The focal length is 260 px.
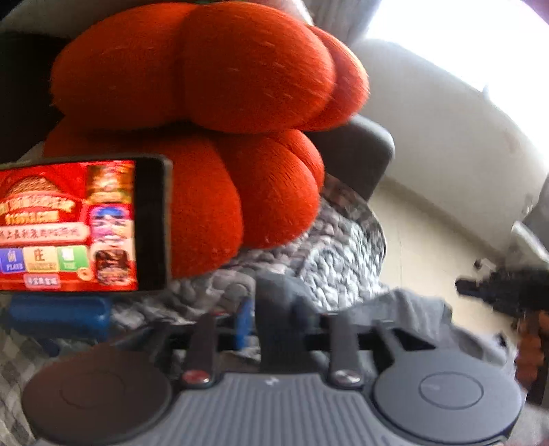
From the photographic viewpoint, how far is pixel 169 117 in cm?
17.4

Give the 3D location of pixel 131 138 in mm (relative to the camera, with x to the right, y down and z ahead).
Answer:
(-119, -88, 184)

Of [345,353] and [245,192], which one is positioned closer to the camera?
[345,353]

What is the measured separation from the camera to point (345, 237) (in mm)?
349

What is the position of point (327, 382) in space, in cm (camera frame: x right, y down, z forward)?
(1.6, 4.0, 6.3)

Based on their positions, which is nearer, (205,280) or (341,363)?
(341,363)

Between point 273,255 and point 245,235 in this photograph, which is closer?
point 245,235

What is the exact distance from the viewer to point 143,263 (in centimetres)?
13.3

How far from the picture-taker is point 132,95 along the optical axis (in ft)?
0.443

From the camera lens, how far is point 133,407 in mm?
47

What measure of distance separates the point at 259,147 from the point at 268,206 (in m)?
0.064

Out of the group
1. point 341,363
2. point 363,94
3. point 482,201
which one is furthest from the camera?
point 482,201

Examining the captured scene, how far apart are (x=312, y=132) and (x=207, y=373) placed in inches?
16.56

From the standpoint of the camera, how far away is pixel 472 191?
155.2 cm

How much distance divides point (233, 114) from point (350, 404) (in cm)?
18.0

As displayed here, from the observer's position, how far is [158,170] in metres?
0.123

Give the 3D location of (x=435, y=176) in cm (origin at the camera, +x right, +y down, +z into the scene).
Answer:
(127.5, -50.4, 165.3)

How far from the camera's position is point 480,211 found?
62.32 inches

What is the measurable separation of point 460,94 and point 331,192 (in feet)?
5.936

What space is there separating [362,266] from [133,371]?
0.331 meters

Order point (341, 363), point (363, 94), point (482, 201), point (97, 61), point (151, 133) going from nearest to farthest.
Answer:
point (341, 363), point (97, 61), point (151, 133), point (363, 94), point (482, 201)

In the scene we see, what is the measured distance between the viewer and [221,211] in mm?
197

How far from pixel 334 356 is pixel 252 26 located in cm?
18.5
